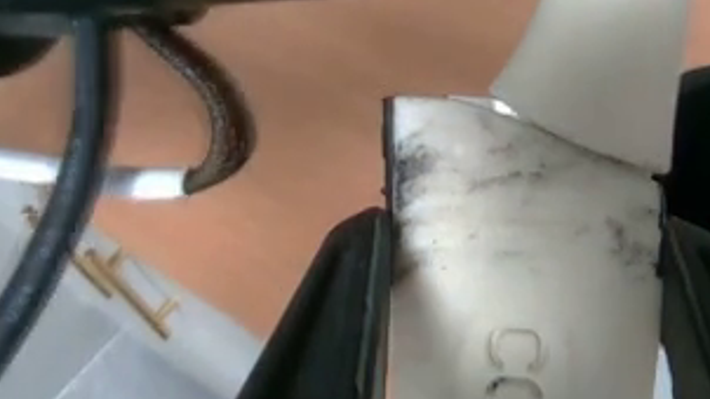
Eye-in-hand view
Along the camera's viewing axis, the blade at (518, 379) is 12.3 centimetres out.
Of the spot at pixel (520, 83) and the spot at pixel (106, 224), the more distant from the viewpoint is the spot at pixel (106, 224).
Comparing how far the spot at pixel (339, 179) and the spot at pixel (539, 83) are from the camera, the nearer is the spot at pixel (539, 83).
